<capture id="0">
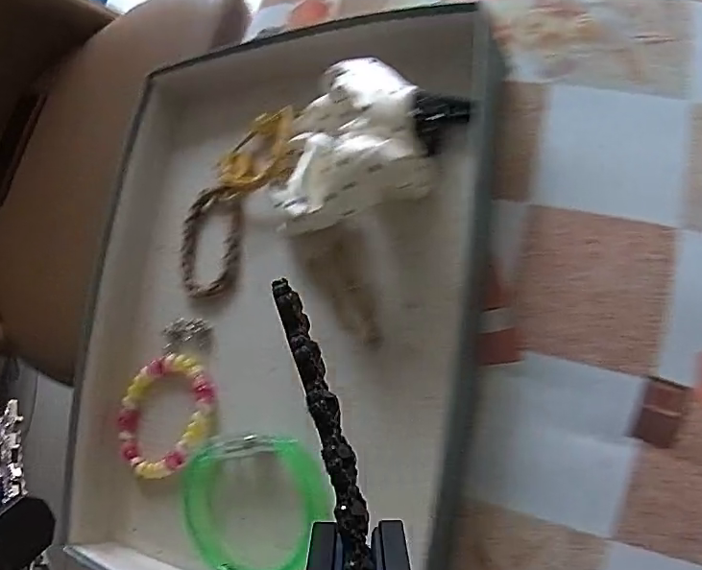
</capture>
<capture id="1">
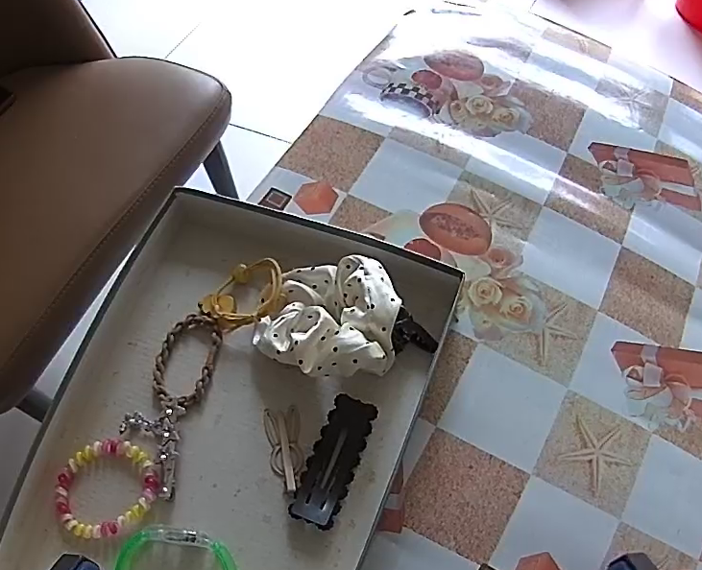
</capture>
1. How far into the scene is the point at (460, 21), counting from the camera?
The distance from the camera to the point at (460, 21) is 21 inches.
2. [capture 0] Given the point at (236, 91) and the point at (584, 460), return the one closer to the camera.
Of the point at (236, 91) and the point at (584, 460), the camera is closer to the point at (584, 460).
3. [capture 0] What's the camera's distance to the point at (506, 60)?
The depth of the point at (506, 60) is 11 inches.
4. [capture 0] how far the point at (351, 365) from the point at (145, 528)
The direct distance between the point at (351, 365) and the point at (145, 528) works out to 6 inches.
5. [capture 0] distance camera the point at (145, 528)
The range from the camera to the point at (145, 528) is 12 inches.
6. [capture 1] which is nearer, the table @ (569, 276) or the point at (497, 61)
In the comparison between the table @ (569, 276) and the point at (497, 61), the closer to the camera is the table @ (569, 276).
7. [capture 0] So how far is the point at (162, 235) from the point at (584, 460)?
A string stretched from the point at (162, 235) to the point at (584, 460) would measure 10 inches.
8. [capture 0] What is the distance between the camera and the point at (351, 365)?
From the lens, the point at (351, 365) is about 10 inches away.
